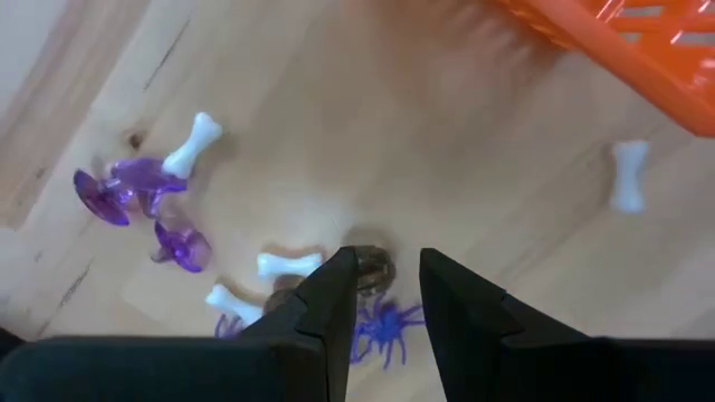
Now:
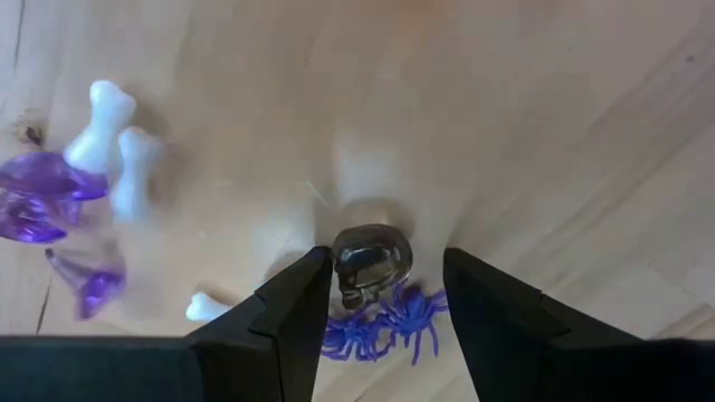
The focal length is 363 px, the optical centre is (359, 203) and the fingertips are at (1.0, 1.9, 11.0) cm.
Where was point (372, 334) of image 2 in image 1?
[355, 339]
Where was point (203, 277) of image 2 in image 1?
[228, 271]
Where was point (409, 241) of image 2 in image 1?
[394, 263]
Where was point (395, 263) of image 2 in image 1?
[382, 276]
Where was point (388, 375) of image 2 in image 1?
[366, 380]
